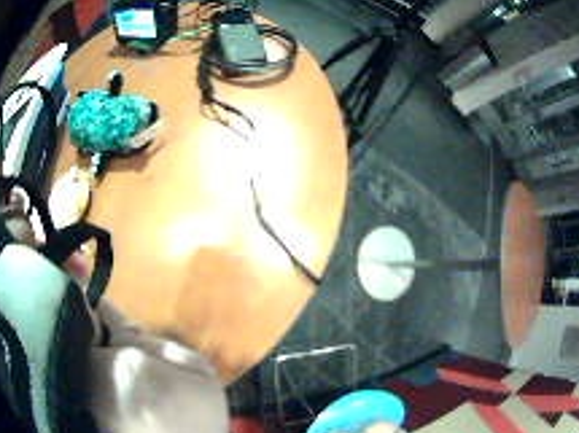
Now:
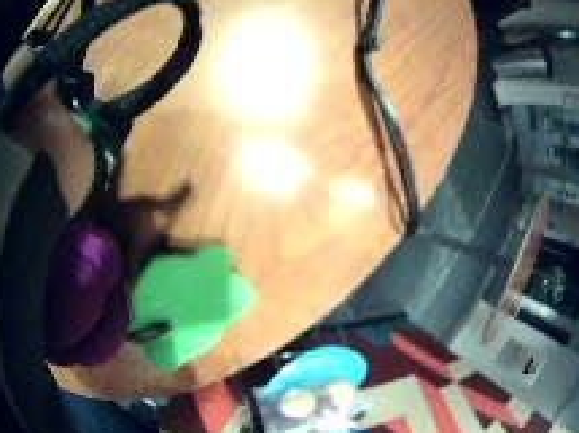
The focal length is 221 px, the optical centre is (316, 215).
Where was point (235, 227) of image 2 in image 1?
[218, 301]
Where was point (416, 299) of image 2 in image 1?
[453, 330]
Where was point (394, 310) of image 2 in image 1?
[435, 347]
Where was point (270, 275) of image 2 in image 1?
[239, 321]
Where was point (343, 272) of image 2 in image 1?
[277, 316]
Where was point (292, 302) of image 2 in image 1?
[254, 333]
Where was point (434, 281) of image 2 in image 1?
[466, 305]
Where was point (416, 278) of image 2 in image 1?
[445, 309]
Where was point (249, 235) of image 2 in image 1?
[224, 304]
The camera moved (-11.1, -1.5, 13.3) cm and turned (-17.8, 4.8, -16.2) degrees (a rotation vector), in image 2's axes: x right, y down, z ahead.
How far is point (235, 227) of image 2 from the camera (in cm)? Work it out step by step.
In image 1: (218, 301)
Lens distortion: too large to triangulate
Depth by eye ≈ 10.3 cm
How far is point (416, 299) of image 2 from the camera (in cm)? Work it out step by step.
In image 1: (453, 330)
Lens distortion: too large to triangulate
Depth by eye ≈ 207.9 cm
